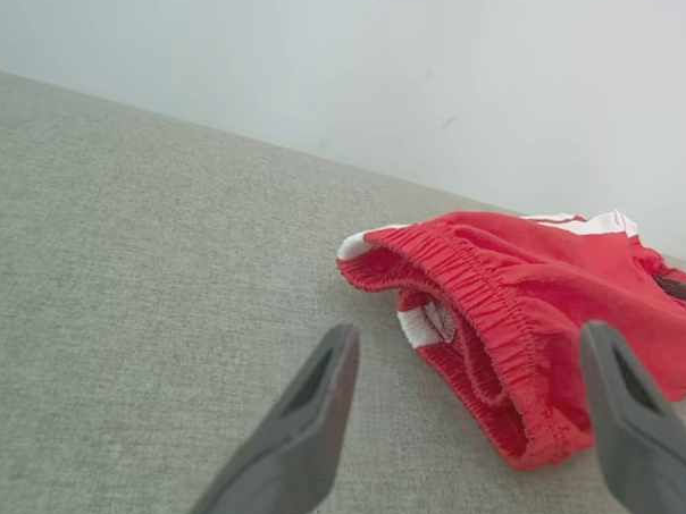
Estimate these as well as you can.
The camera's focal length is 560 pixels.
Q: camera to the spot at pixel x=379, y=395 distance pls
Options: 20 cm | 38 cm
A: 20 cm
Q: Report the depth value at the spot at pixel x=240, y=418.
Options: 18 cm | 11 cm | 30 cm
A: 18 cm
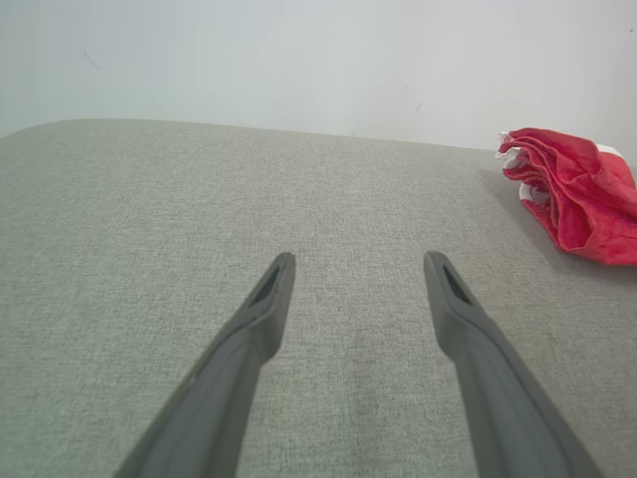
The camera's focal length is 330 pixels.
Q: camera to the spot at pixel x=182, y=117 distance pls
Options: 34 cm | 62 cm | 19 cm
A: 62 cm
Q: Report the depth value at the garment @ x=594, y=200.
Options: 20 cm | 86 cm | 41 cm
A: 20 cm
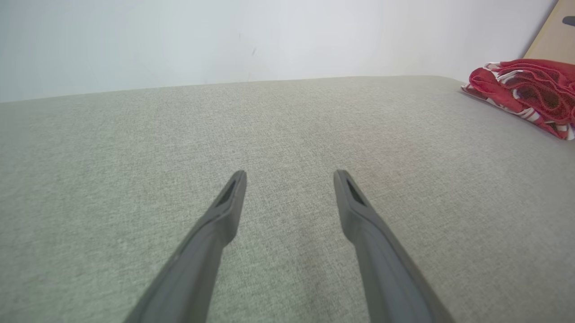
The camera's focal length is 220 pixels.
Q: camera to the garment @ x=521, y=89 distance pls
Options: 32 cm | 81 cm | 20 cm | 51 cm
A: 32 cm
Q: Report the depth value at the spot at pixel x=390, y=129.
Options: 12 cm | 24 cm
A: 24 cm
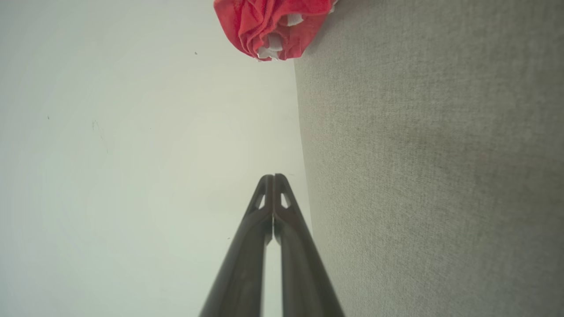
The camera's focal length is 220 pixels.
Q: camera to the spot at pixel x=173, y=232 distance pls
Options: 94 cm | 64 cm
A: 64 cm
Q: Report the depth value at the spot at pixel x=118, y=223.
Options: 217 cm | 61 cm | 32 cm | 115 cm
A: 61 cm
